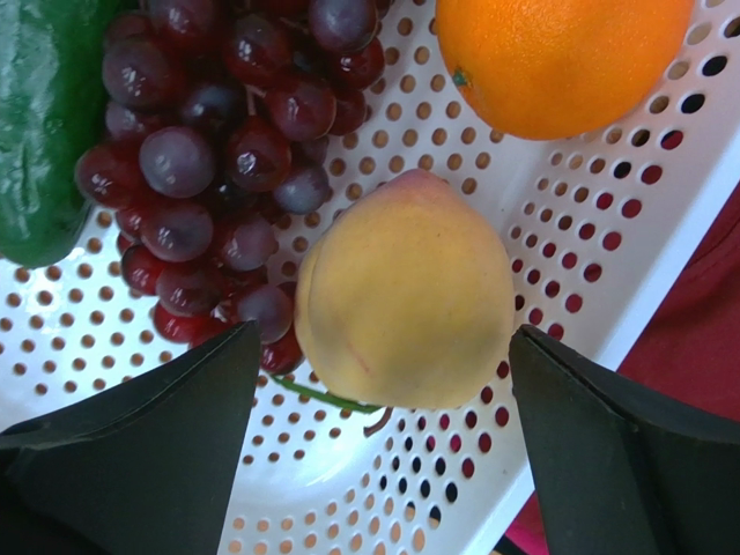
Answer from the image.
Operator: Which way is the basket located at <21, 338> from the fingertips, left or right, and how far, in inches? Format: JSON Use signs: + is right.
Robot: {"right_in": -6.0}
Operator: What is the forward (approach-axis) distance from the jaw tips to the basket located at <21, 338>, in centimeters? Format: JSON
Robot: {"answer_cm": 3.0}
